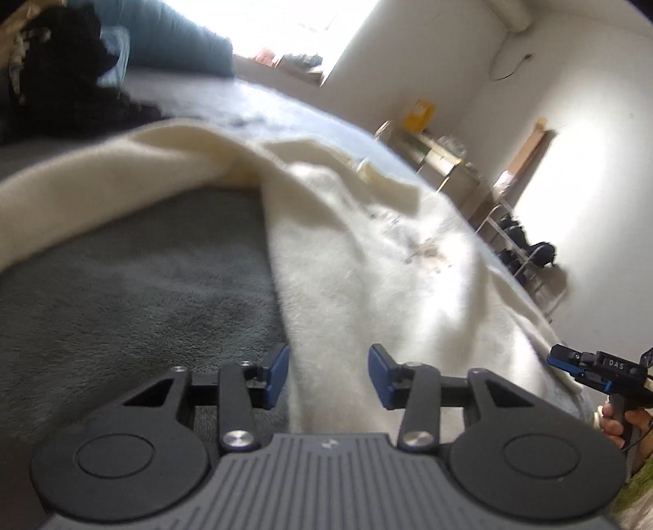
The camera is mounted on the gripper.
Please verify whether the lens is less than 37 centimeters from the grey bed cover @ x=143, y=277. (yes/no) yes
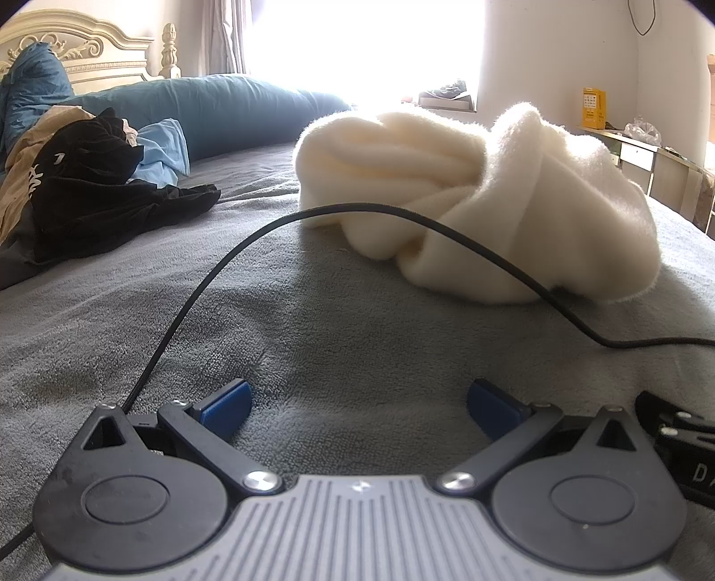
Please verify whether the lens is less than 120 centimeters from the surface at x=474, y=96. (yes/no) no
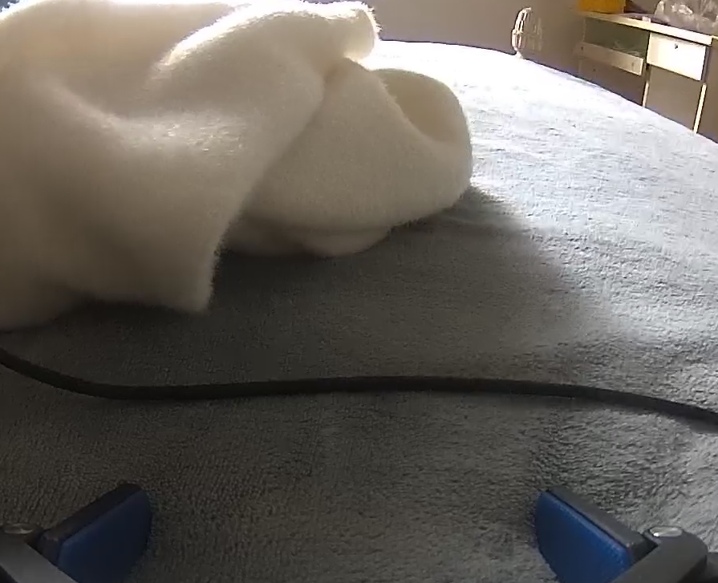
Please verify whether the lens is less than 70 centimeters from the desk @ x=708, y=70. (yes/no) no
